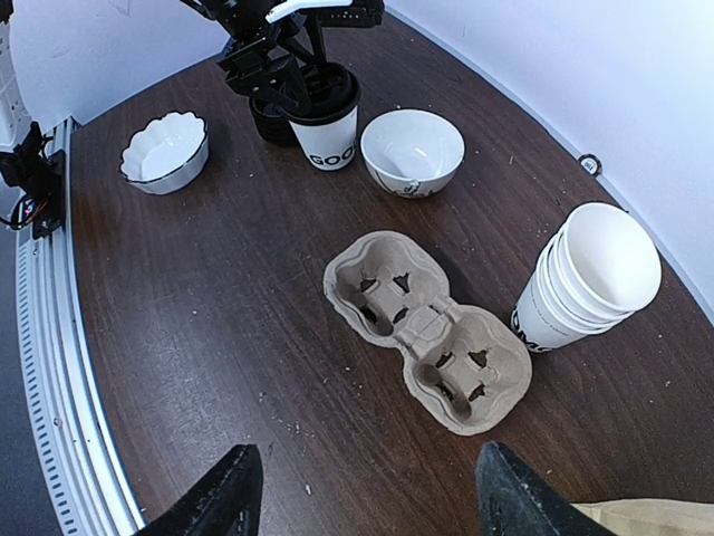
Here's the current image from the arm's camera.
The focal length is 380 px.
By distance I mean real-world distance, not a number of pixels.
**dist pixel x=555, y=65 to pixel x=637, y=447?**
around 20.4 in

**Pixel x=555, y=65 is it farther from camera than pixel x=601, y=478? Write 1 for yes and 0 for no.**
1

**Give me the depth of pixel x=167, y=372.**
around 14.2 in

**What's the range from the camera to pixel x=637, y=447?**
around 11.9 in

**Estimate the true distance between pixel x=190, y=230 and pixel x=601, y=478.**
around 21.8 in

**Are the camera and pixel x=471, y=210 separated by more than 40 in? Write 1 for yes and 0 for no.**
0

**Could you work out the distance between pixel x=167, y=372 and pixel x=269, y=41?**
around 13.4 in

